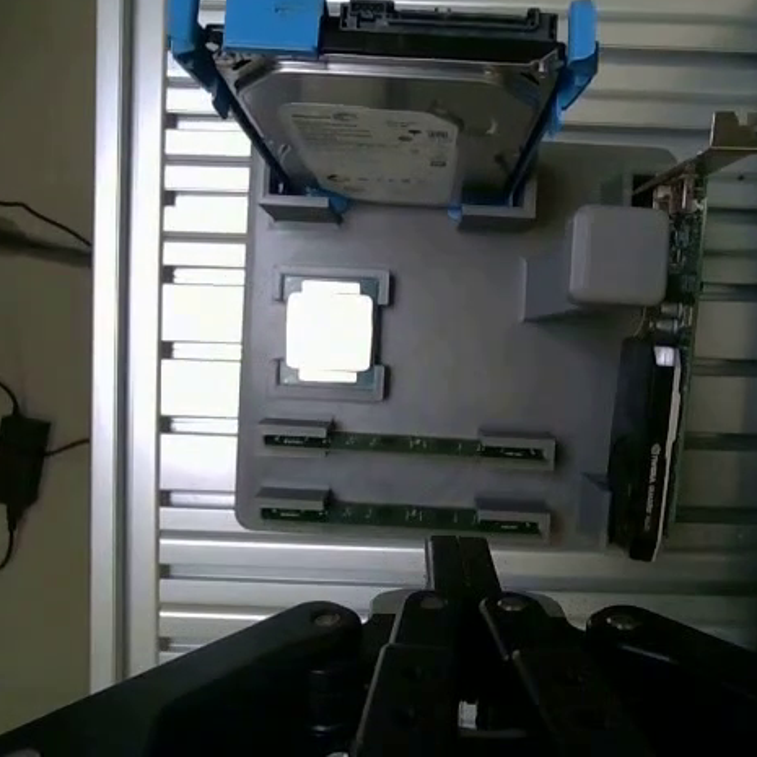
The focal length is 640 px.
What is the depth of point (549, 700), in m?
0.079
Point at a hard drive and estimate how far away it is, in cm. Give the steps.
Location: (378, 101)
Edge pixels: (203, 86), (565, 109)
Apparent size = sqrt((565 - 203)**2 + (109 - 86)**2) = 363 px
True size ~ 11.2 cm
Depth = focal length * true size / apparent size = 640 * 11.2 / 363 = 19.7 cm
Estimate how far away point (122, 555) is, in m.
0.348
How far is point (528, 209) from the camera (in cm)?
28.8
